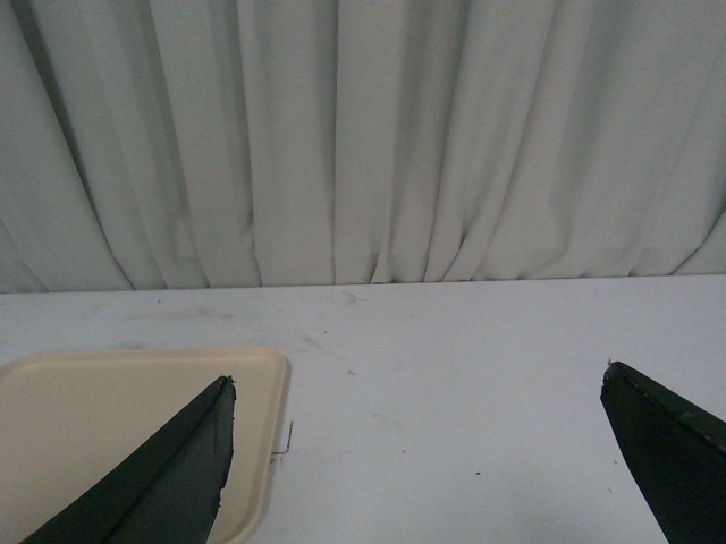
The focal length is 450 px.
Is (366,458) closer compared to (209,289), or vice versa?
(366,458)

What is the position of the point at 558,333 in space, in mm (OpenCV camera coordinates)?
(228, 66, 526)

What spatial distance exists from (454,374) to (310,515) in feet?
0.667

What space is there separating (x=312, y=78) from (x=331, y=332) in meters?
0.276

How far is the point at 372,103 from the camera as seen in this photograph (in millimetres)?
459

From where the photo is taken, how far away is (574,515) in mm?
336

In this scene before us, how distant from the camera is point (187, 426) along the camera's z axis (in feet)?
0.265

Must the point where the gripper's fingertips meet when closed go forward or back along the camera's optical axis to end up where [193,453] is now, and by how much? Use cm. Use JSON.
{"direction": "back", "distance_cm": 2.1}

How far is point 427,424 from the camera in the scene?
41.2 centimetres

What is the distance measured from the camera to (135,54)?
0.432 m

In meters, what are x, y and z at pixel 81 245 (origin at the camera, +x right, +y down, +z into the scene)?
(-0.349, -0.040, 0.553)

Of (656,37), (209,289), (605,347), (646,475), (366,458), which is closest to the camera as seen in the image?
(646,475)

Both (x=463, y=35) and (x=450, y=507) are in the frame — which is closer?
(x=450, y=507)

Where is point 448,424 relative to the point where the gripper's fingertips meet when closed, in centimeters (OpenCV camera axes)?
(7.0, 11.2, 31.2)

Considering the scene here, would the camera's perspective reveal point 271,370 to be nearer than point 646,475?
No

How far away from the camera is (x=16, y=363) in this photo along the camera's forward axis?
480mm

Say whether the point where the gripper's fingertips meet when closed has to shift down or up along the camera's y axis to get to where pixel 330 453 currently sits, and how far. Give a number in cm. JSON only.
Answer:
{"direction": "down", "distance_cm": 12.8}

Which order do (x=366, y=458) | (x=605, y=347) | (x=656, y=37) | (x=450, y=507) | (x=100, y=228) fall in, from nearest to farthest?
(x=450, y=507), (x=366, y=458), (x=656, y=37), (x=605, y=347), (x=100, y=228)

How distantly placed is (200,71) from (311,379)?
323 millimetres

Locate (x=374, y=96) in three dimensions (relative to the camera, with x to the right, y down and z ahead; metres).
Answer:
(0.012, -0.183, 0.455)

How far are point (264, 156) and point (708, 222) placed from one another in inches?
22.41

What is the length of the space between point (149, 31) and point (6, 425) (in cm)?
39.3

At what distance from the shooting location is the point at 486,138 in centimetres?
49.1

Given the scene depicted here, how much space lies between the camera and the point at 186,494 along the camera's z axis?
77 mm

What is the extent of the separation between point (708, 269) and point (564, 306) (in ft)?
0.804

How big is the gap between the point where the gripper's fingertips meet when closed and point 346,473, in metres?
0.302

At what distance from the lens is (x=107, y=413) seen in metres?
0.426
